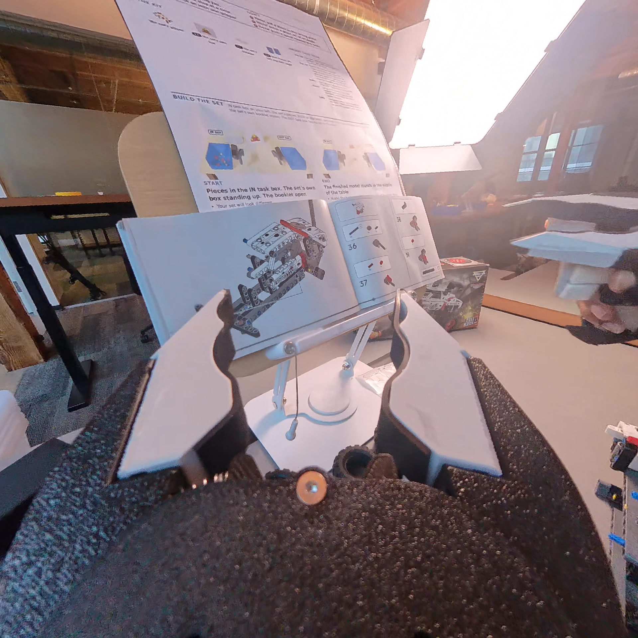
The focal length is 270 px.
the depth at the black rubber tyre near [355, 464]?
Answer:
30.0cm, roughly.
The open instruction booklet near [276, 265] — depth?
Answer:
Estimated at 25.0cm.
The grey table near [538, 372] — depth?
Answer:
About 44.8cm from the camera.
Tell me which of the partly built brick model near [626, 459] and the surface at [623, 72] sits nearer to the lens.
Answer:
That's the partly built brick model near [626, 459].
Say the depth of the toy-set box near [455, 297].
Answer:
Roughly 55.7cm from the viewpoint.
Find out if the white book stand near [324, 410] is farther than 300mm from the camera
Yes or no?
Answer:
Yes.
